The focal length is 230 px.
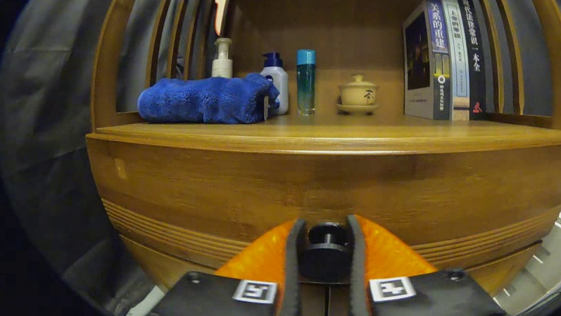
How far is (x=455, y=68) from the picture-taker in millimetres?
248

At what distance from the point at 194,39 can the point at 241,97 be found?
0.261 m

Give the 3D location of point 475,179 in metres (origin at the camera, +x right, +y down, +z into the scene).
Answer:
(0.153, 0.027, 0.136)

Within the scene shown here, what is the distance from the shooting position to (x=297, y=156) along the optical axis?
0.542 feet

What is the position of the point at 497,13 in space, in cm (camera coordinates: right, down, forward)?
(32.8, -25.3, 16.0)

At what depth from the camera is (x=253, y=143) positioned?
175mm

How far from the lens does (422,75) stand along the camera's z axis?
31.6 centimetres

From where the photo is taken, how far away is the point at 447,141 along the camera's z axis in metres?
0.143

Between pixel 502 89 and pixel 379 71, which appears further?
pixel 379 71

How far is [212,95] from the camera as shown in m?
0.242

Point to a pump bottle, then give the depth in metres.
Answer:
(221, 58), 0.433 metres

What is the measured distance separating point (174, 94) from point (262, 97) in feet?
0.370

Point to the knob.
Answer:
(326, 250)

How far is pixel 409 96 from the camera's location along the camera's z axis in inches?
15.78

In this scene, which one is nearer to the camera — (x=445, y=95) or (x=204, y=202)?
(x=204, y=202)

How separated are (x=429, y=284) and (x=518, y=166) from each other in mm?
161

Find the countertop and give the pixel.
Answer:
(328, 136)

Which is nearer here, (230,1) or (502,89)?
(502,89)

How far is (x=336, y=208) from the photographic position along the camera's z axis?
0.558ft

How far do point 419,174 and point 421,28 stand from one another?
33.0cm
